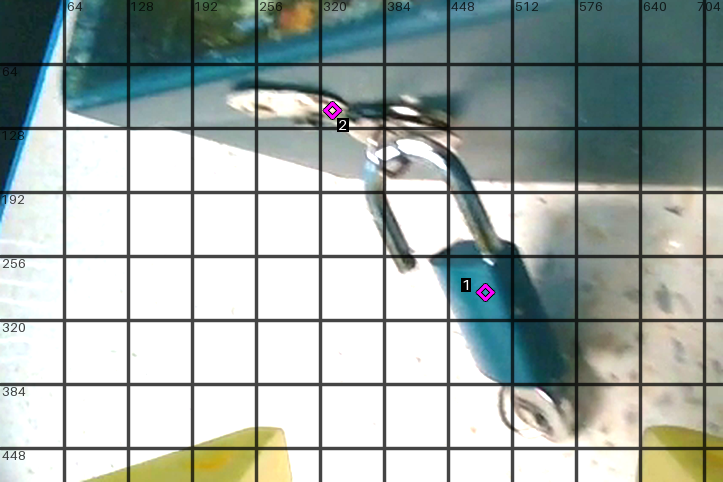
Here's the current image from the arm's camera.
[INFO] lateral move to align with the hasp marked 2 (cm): 1.8 left
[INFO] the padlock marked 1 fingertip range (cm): 2.8
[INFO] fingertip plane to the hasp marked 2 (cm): 2.1
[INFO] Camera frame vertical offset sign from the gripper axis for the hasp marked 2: up
